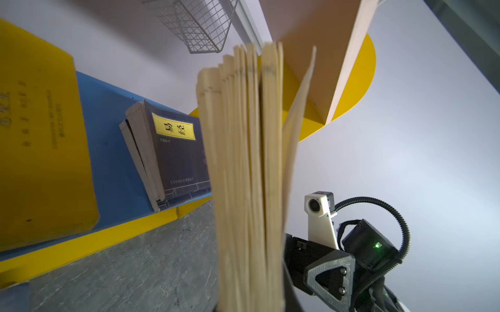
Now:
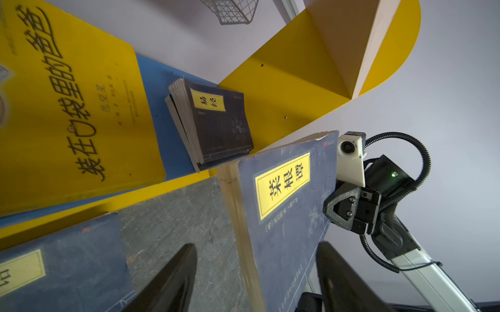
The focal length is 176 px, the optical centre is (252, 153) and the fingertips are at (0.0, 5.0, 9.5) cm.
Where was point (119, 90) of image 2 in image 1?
[36, 102]
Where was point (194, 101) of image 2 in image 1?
[157, 127]
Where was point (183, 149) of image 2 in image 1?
[139, 184]
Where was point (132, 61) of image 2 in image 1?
[68, 71]
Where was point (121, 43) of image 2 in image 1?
[53, 48]
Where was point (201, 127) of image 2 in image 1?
[164, 156]
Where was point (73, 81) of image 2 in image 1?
out of view
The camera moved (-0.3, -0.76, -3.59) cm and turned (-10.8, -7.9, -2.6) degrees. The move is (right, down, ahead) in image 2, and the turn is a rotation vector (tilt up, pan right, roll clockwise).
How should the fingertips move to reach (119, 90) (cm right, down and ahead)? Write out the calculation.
Same point in image 1: (36, 102)
Lens distortion: small
Corrected for the turn = (36, 102) rotated by (10.8, 7.9, 2.6) degrees = (79, 65)
Disparity in x = 79 − 119 = -40 px
Pixels from centre = 79 − 252 = -173 px
Depth = (focal length × move right − pixels from centre × move ahead) ÷ disparity = (176 × (-0.3) − (-173) × (-3.59)) ÷ (-40) = (-52.8 − 621.07) ÷ (-40) = -673.87 ÷ (-40) = 16.8 cm
Right of the camera ≈ -12.7 cm
Down from the camera ≈ -5.7 cm
From the fingertips = (right, down, depth) − fingertips = (-12.7, -5.7, 16.8) − (0.0, 5.0, 9.5) = (-12.7, -10.7, 7.3) cm
Is that point where the fingertips would close? no
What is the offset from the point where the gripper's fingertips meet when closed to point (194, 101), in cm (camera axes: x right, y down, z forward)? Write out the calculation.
Same point in image 1: (157, 127)
Lens distortion: small, but non-square pixels can throw off triangulation
Depth ≈ 29.9 cm
Right of the camera ≈ -9.8 cm
Down from the camera ≈ -8.3 cm
From the fingertips = (right, down, depth) − fingertips = (-9.8, -8.3, 29.9) − (0.0, 5.0, 9.5) = (-9.8, -13.3, 20.4) cm
Is that point where the fingertips would close? no
